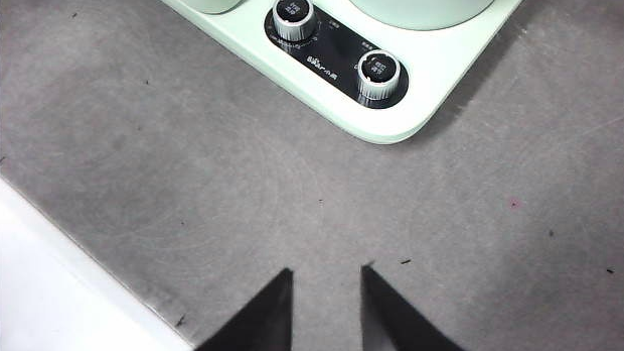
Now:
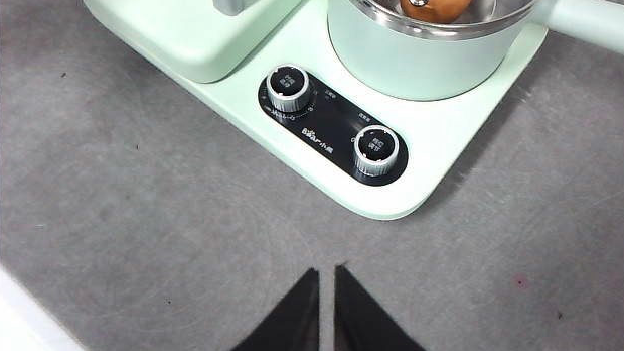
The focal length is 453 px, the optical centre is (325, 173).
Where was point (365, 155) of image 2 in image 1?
[369, 78]
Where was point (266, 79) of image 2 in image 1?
[272, 8]
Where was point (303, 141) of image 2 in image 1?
[308, 68]
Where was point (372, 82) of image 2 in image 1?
[375, 11]
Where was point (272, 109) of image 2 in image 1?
[278, 38]
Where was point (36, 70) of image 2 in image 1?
[47, 10]
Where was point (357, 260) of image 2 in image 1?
[359, 185]
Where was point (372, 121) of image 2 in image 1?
[374, 48]
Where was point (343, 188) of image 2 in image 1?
[347, 111]
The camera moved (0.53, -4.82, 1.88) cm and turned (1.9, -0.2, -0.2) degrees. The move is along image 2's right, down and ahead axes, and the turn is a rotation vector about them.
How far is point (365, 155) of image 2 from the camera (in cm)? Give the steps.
Same point in image 1: (369, 78)
Lens distortion: small
Corrected for the turn = (369, 78) rotated by (-1.9, 0.2, 0.2) degrees = (371, 94)
Disparity in y = 94 - 155 = -61 px
Pixels from centre = 94 - 173 = -79 px
Depth = (focal length * move down - pixels from centre * move ahead) / disparity = (453 * (-4.82) - (-79) * 1.88) / (-61) = (-2183.46 - (-148.52)) / (-61) = -2034.94 / (-61) = 33.4 cm
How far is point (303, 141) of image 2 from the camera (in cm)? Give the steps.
Same point in image 1: (308, 68)
Lens distortion: small
Corrected for the turn = (308, 68) rotated by (-1.9, 0.2, 0.2) degrees = (310, 84)
Disparity in y = 84 - 141 = -57 px
Pixels from centre = 84 - 173 = -89 px
Depth = (focal length * move down - pixels from centre * move ahead) / disparity = (453 * (-4.82) - (-89) * 1.88) / (-57) = (-2183.46 - (-167.32)) / (-57) = -2016.14 / (-57) = 35.4 cm
